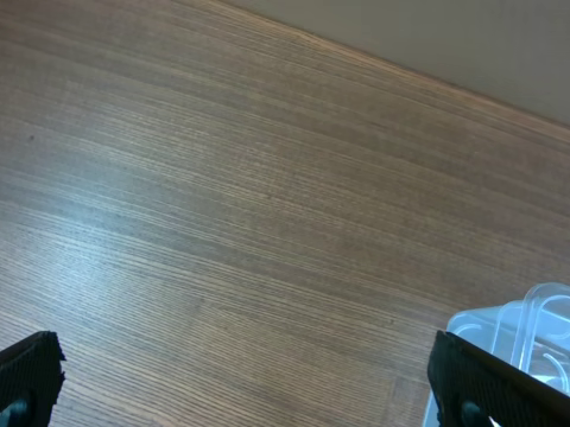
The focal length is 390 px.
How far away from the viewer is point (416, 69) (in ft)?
1.314

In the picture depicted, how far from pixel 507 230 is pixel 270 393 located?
0.837ft

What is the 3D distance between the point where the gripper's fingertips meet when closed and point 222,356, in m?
0.218

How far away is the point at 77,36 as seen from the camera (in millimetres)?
357

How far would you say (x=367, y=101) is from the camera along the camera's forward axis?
0.385 meters

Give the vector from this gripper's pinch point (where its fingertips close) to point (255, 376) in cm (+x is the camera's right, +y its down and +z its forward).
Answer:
(-1.3, 9.1, 20.0)

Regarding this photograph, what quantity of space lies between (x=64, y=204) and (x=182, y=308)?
0.439 ft

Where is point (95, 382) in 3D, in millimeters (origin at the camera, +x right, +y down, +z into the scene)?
(-142, 127, 274)

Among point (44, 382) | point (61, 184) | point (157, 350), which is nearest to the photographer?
point (44, 382)

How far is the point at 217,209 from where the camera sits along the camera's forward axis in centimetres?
32.9

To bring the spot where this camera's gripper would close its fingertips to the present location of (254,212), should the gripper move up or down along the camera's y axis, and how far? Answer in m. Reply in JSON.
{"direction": "up", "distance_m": 0.034}

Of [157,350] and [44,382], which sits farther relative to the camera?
[157,350]

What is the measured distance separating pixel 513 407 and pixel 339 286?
25.7 cm

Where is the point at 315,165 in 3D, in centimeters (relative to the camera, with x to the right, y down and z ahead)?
(2.6, -4.4, 35.5)

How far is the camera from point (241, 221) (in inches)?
12.96

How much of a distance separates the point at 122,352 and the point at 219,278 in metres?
0.093

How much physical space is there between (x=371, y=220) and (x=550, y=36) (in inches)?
7.75

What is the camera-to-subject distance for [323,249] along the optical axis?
33.3 cm

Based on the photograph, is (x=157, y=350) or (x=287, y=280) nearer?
(x=157, y=350)

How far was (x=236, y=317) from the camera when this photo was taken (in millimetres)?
305

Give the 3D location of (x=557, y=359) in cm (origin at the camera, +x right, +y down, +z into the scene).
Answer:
(22.2, 12.1, 33.6)

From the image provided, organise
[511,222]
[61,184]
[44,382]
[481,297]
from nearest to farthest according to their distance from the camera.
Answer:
[44,382] < [61,184] < [481,297] < [511,222]

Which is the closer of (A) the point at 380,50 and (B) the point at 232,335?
(B) the point at 232,335

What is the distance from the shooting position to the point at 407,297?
1.092ft

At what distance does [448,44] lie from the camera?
354 mm

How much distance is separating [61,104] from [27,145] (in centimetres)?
4.8

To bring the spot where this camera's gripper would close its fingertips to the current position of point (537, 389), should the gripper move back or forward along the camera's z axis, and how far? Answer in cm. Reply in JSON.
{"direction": "back", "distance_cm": 2.6}
